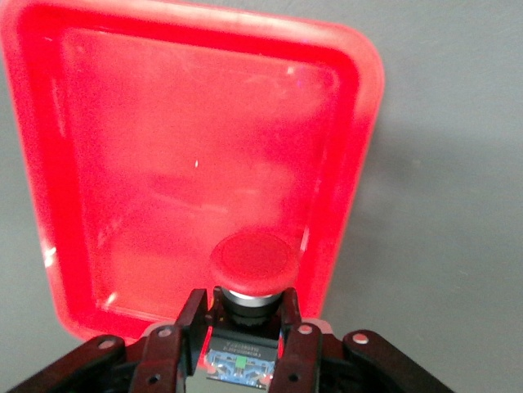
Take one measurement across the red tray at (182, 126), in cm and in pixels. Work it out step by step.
Physical size ≈ 27.0 cm
Opposite edges: (28, 170), (360, 170)
Size in pixels = 360 − 28 = 332 px
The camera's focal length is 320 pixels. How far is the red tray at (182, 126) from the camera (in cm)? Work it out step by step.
Depth = focal length × physical size ÷ size in pixels = 320 × 27.0 ÷ 332 = 26.0 cm
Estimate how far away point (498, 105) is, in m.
0.22
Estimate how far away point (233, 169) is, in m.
0.27
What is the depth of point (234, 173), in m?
0.27
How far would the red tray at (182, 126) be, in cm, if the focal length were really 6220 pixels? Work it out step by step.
Depth = focal length × physical size ÷ size in pixels = 6220 × 27.0 ÷ 332 = 505.8 cm
